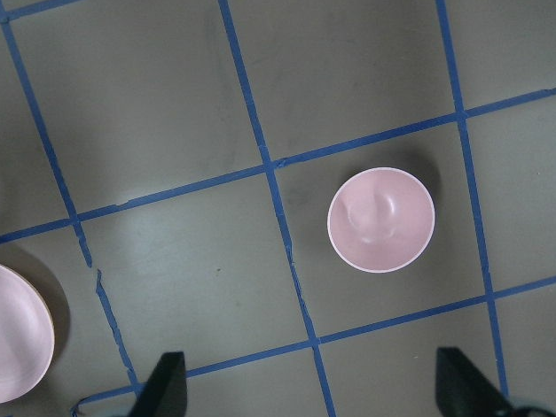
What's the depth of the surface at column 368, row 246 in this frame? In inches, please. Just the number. 19.9
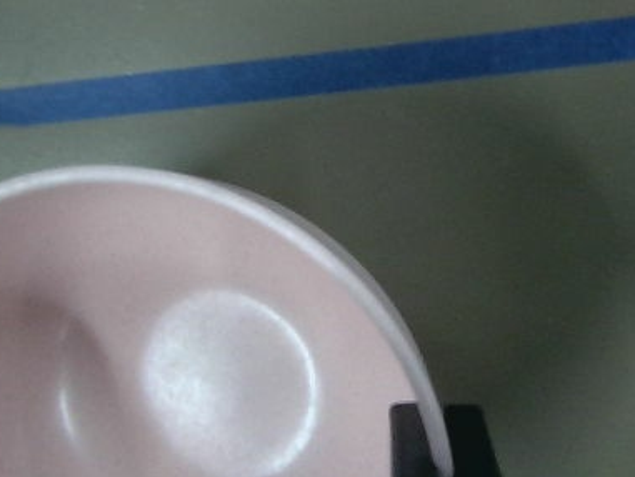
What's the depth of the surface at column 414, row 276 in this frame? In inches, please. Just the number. 7.6
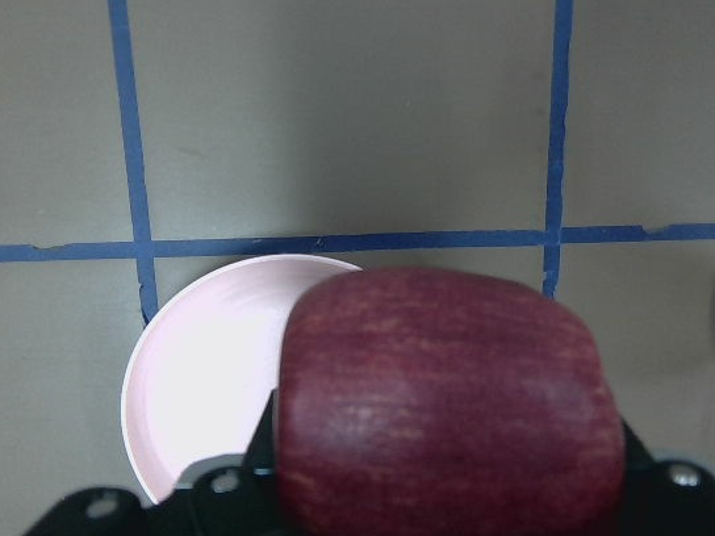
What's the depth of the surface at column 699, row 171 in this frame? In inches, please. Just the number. 14.0
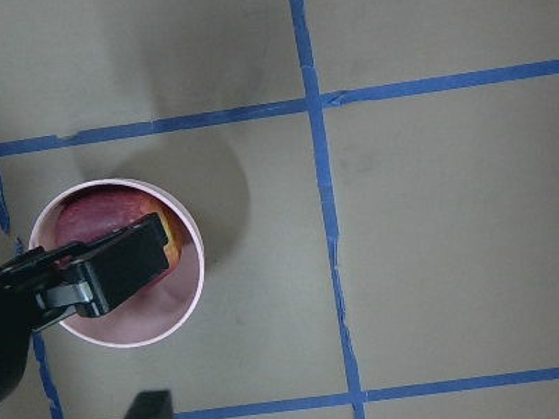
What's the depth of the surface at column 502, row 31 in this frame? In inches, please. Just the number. 17.0
